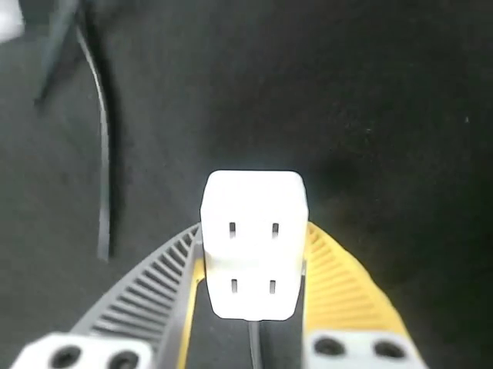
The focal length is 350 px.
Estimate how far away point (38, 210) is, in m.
0.153
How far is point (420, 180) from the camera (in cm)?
13.5
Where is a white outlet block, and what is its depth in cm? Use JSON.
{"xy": [254, 211], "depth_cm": 10.5}
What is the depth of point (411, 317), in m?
0.148
